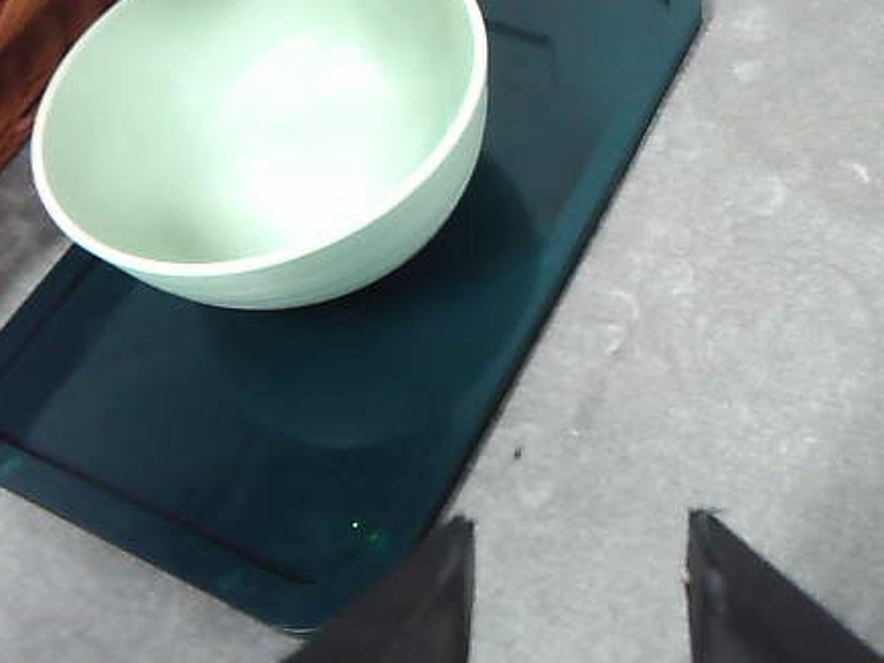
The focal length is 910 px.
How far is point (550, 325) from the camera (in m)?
0.29
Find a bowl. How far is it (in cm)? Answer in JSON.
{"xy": [260, 132], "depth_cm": 31.4}
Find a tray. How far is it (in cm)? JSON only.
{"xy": [268, 457], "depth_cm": 27.2}
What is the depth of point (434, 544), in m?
0.11
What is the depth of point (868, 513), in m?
0.25
